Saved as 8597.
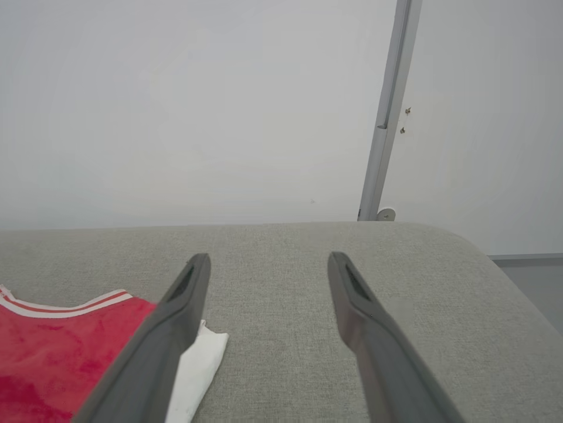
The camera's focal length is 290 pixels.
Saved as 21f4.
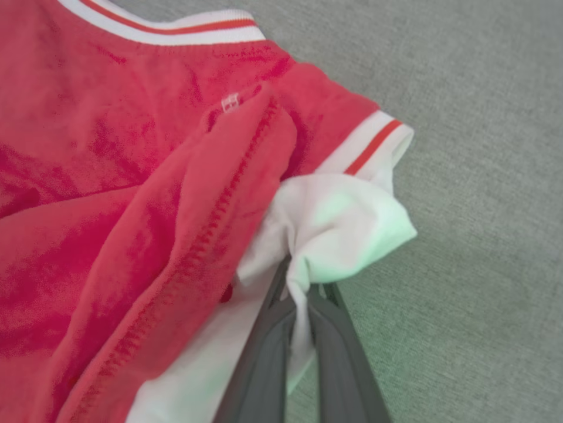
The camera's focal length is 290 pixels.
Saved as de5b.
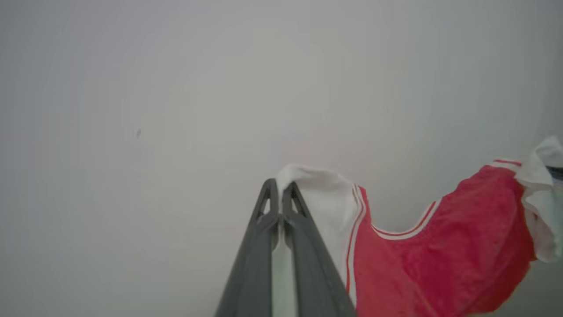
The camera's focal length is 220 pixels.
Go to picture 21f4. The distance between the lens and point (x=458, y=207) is 0.134 meters.
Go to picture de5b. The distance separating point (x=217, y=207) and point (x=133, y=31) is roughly 0.264 meters.
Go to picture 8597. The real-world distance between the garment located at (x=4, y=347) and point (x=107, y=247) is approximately 0.163 meters.
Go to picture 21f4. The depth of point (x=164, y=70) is 0.131 meters.
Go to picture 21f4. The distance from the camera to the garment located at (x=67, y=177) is 0.126 meters.
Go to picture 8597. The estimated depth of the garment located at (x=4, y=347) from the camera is 0.243 meters.
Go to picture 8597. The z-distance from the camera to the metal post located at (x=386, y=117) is 0.580 meters.
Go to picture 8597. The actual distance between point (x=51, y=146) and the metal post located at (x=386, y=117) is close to 0.622 meters.
